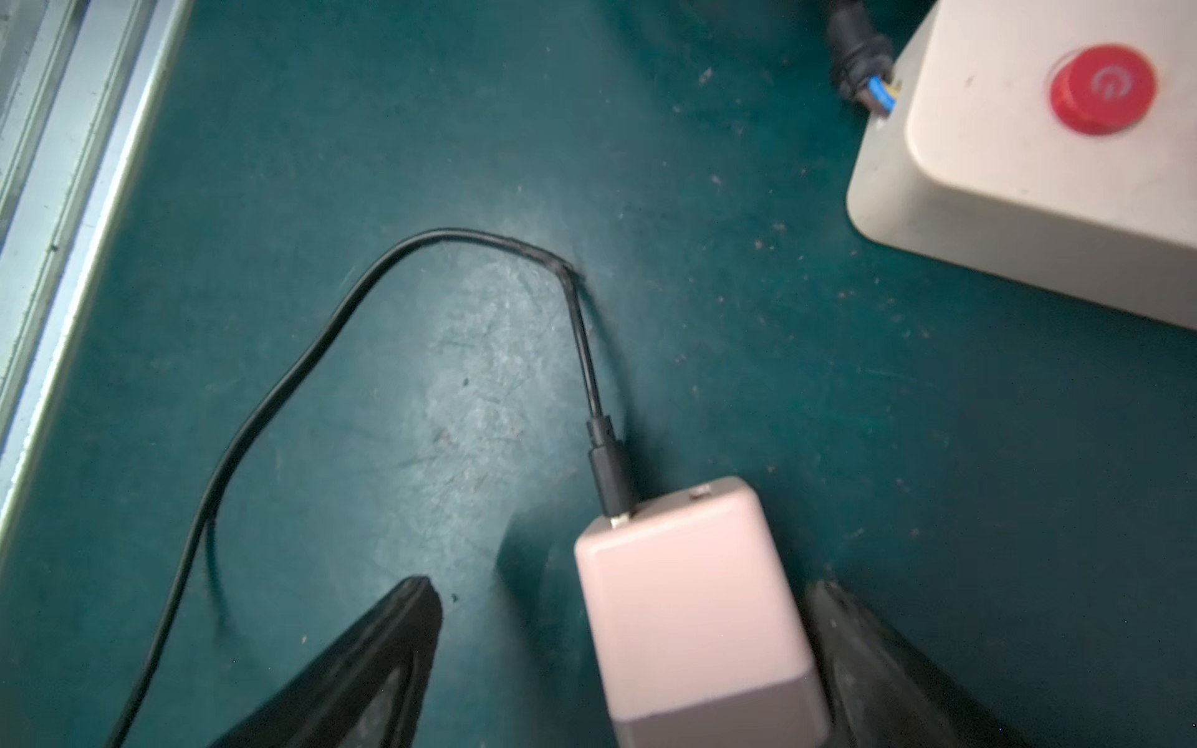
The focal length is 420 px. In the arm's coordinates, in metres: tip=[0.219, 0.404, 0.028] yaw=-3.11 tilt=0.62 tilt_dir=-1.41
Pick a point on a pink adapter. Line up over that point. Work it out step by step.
Pink adapter: pixel (692, 601)
Going straight down, the gripper lands at: (610, 605)
Error right in the image ≈ 0.017 m
Error up in the image ≈ 0.004 m
Image right, in the arm's axes = (cos(yaw), sin(yaw)) = (cos(-3.11), sin(-3.11)) = (-1.000, -0.032)
Image up, in the arm's axes = (-sin(yaw), cos(yaw)) = (0.032, -1.000)
Move = error right · image right + error up · image up = 0.017 · (-1.000, -0.032) + 0.004 · (0.032, -1.000) = (-0.017, -0.005) m
Target = tip + move = (0.219, 0.404) + (-0.017, -0.005) = (0.202, 0.399) m
Length of the move = √((-0.017)² + (-0.005)²) = 0.018 m
Lined up already (within 0.02 m)? 0.018 < 0.02, so yes
